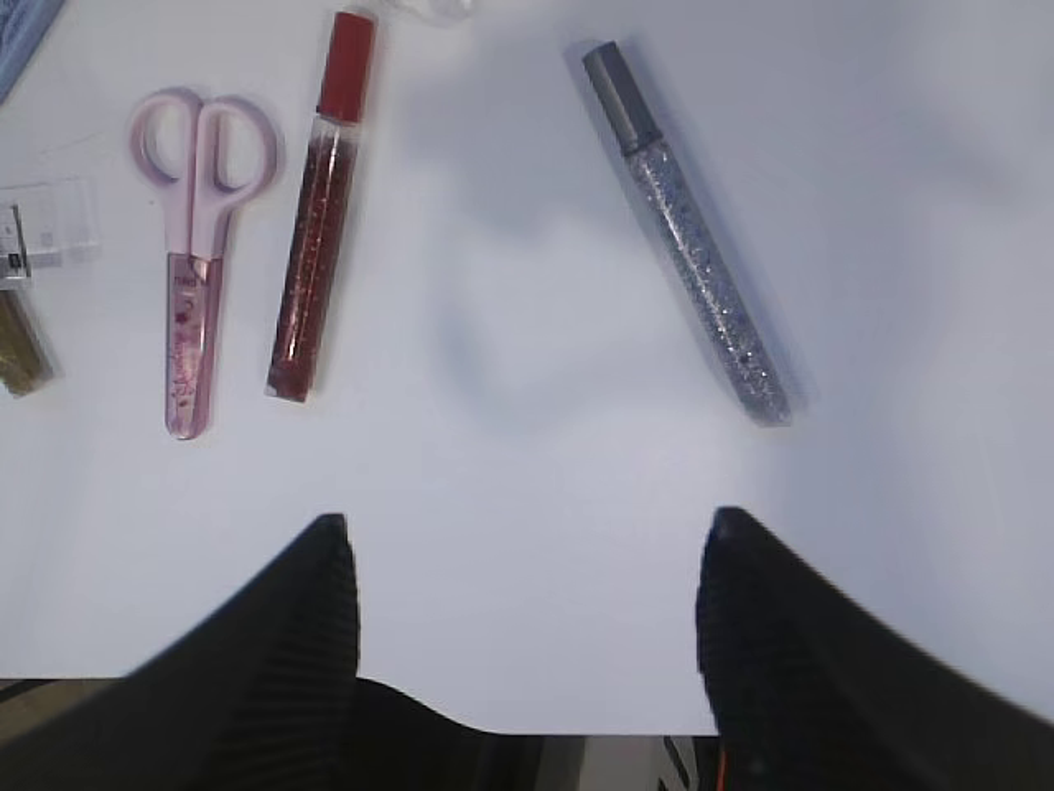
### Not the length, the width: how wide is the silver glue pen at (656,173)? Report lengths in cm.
About 1.4 centimeters.

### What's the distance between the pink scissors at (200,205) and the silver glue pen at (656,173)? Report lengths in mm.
About 156 millimeters.

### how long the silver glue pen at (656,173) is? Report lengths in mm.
About 128 millimeters.

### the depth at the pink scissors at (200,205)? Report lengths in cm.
About 28.0 centimeters.

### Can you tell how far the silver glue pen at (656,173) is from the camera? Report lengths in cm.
About 24.7 centimeters.

